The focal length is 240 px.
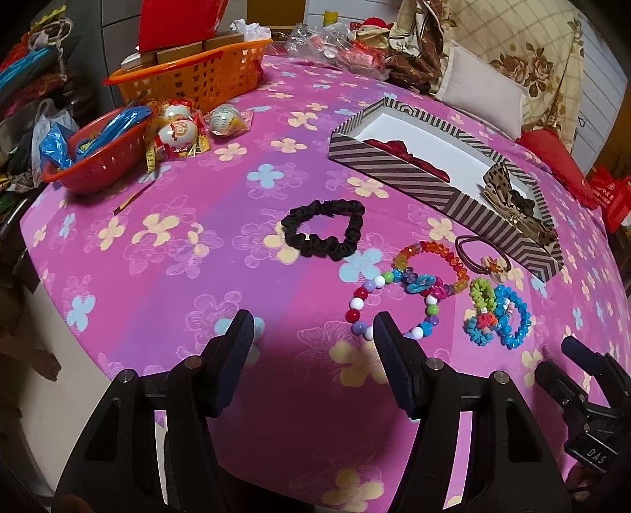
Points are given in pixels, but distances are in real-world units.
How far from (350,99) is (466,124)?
32.7cm

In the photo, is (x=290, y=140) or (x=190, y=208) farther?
(x=290, y=140)

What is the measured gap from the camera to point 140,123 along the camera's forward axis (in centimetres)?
18.9

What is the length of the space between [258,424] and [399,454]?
0.303 feet

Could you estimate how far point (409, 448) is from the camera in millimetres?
114

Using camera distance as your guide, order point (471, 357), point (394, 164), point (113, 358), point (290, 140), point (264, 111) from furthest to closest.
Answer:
point (264, 111), point (290, 140), point (394, 164), point (471, 357), point (113, 358)

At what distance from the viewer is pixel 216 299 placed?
0.16 m

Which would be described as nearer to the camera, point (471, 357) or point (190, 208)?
point (471, 357)

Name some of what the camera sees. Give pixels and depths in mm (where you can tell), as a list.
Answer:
- multicolour bead bracelet (360,299)
- black scrunchie (323,229): 210 mm
- red bowl (91,158)
- brown hair tie (481,253)
- orange basket (197,75): 256 mm
- striped box (398,174): 238 mm

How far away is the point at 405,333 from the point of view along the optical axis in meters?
0.16

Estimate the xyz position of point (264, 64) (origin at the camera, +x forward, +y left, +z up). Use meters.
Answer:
(0.500, 0.129, 0.528)

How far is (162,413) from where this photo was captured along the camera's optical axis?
11.2cm

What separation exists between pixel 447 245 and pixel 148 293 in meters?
0.27

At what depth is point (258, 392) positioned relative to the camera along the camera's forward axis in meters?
0.13

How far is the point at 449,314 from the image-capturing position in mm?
173

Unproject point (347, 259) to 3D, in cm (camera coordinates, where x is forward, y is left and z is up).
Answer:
(19.4, -2.8, -0.1)

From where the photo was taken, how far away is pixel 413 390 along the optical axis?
65mm

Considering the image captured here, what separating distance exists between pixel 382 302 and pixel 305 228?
0.09 metres
